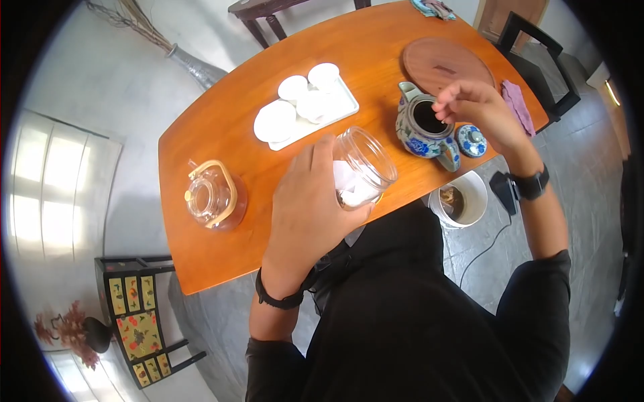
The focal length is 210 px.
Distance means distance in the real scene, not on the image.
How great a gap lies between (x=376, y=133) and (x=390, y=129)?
29 millimetres

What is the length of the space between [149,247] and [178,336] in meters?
1.022

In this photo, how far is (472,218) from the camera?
0.864 meters

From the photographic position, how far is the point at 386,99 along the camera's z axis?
38.5cm

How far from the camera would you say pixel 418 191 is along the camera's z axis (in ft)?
1.170

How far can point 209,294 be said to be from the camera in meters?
1.296

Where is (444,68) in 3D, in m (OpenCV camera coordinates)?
(0.282, -0.321, 0.340)

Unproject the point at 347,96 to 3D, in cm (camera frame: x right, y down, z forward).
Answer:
(4.8, -22.7, 38.2)

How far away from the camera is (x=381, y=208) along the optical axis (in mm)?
369

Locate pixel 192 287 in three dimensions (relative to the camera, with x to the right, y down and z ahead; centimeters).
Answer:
(-37.6, 23.2, 46.8)

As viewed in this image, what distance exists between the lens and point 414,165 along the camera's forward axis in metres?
0.359

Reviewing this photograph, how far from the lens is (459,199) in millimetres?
948

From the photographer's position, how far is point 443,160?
1.068 feet

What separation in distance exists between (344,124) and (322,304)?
0.494 meters

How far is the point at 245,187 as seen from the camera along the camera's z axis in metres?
0.423

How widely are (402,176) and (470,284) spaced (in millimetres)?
1008
